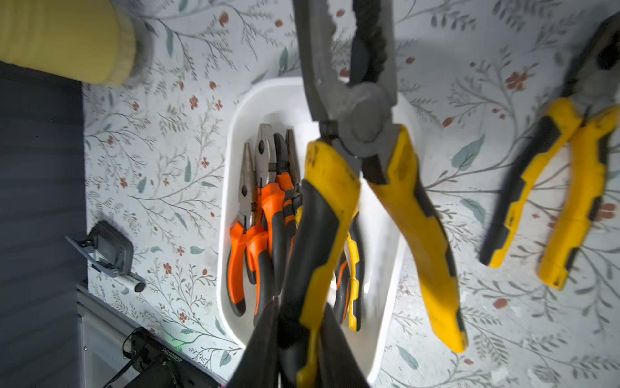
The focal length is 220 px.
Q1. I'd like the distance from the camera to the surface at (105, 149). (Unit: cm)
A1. The surface at (105, 149) sits about 39.1 cm away.

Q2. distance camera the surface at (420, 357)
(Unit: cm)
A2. 21.6 cm from the camera.

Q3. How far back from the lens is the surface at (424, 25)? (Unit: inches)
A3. Its depth is about 7.5 in.

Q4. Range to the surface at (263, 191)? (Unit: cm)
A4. 21.5 cm from the camera.

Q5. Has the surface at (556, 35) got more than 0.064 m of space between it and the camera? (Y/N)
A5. Y

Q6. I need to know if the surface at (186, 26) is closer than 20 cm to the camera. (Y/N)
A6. N

